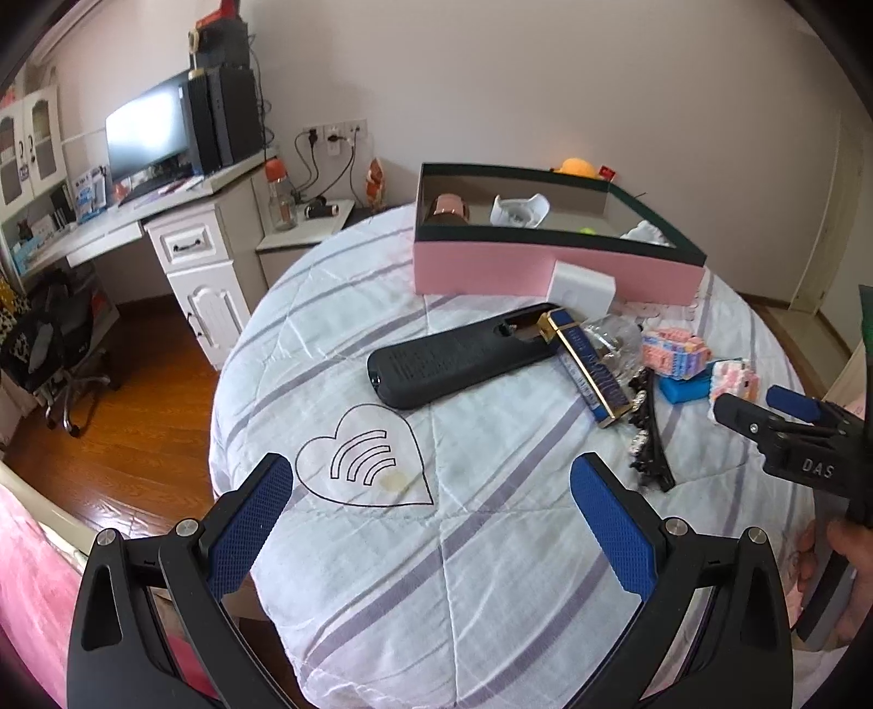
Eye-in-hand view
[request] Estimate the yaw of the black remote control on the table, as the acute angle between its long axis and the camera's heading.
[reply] 65°
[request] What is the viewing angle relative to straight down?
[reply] 46°
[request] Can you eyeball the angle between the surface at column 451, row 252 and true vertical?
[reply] 4°
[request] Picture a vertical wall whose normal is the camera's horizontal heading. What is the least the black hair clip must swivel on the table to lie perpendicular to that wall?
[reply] 9°
